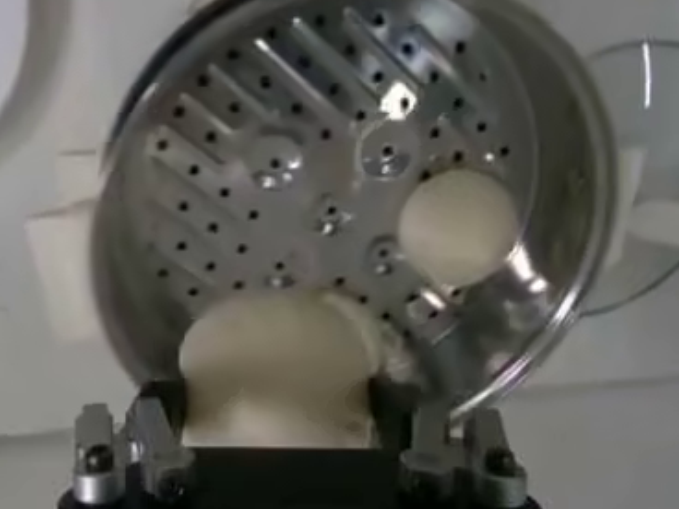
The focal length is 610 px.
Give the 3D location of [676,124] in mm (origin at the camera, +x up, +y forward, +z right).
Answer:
(126, 632, 320)

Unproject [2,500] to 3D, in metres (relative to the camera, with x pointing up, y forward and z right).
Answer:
(-0.230, 0.523, -0.313)

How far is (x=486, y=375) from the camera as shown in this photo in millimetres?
411

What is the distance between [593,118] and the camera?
13.34 inches

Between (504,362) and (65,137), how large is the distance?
0.38 meters

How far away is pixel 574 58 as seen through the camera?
0.32m

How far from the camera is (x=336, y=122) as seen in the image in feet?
1.24

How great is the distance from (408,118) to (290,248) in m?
0.11

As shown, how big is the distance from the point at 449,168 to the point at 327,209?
0.08 m

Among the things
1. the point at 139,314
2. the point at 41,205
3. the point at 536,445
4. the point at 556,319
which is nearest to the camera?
the point at 139,314

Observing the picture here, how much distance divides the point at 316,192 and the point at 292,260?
52 mm

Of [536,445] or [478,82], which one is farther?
[536,445]

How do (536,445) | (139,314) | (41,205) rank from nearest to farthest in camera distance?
(139,314) → (41,205) → (536,445)

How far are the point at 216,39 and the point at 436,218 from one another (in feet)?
0.57

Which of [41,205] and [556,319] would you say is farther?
[41,205]

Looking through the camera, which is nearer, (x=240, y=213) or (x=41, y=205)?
(x=240, y=213)

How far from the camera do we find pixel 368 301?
442mm

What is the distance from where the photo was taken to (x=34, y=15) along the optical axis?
0.42 m

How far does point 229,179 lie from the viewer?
1.238 feet

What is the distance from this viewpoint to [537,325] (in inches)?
16.07

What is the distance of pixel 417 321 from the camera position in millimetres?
460

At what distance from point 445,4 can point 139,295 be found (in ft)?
0.82

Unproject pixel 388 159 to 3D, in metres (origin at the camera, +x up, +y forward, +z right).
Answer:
(0.061, 0.397, 0.030)
